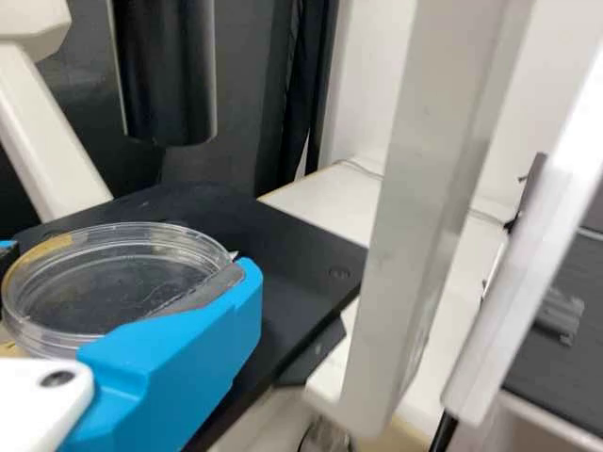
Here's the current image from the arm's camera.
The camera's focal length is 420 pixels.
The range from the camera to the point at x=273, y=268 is 27.5 cm.
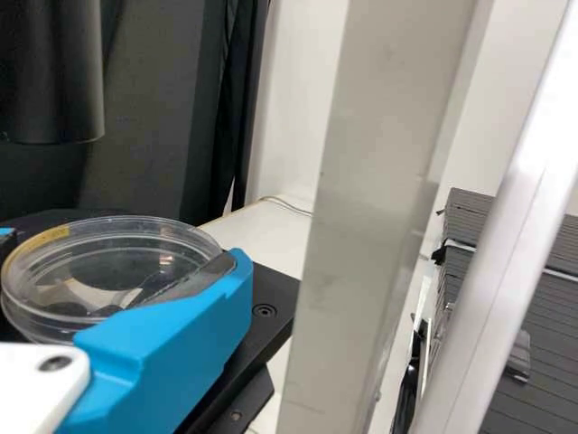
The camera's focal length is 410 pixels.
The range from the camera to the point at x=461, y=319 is 15.3 cm.
